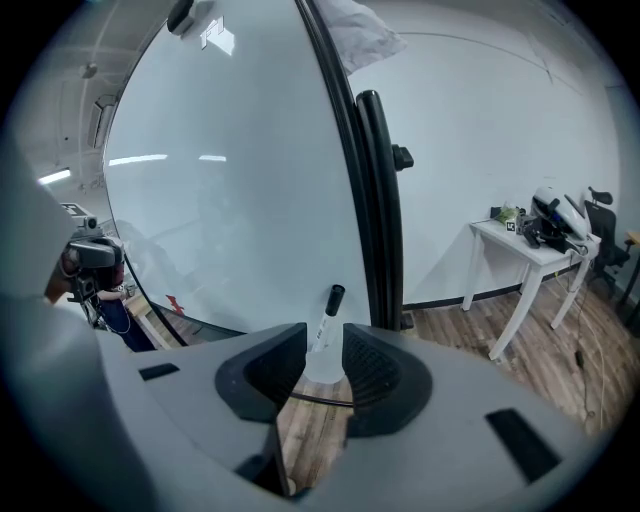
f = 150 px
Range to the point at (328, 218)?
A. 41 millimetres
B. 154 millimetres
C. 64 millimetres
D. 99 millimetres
B. 154 millimetres
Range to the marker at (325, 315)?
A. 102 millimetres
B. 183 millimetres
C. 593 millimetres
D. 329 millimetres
B. 183 millimetres
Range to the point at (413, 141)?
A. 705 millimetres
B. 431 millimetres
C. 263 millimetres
A. 705 millimetres
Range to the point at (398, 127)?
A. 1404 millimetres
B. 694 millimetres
B. 694 millimetres
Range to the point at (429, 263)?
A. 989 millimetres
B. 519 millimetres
A. 989 millimetres
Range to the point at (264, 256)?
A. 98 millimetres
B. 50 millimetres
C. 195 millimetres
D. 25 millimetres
C. 195 millimetres
